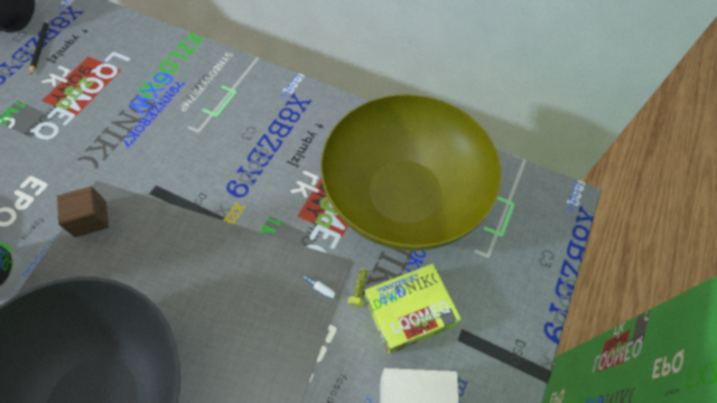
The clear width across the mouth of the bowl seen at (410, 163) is 6.6 inches.
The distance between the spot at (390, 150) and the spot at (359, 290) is 6.3 inches.
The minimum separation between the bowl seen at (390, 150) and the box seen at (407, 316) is 0.6 inches.
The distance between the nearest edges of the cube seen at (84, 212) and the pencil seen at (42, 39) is 8.2 inches.
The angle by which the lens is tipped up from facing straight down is 29 degrees.
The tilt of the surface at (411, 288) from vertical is 90 degrees.
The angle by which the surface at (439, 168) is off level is 27 degrees.
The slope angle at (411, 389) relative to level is 0 degrees.
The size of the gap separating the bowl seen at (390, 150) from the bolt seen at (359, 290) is 1.2 inches.
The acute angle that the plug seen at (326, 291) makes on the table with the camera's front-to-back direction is 59 degrees.
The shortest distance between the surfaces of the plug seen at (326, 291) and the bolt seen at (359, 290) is 0.5 inches.
